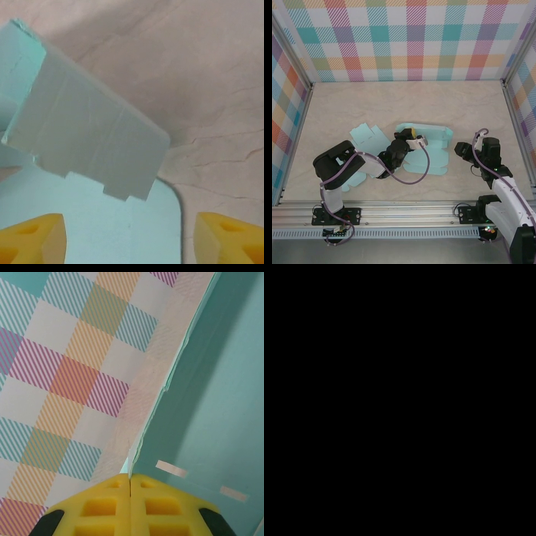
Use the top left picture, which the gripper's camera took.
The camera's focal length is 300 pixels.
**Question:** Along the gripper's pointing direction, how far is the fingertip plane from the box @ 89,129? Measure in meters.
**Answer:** About 0.054 m.

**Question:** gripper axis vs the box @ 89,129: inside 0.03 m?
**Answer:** yes

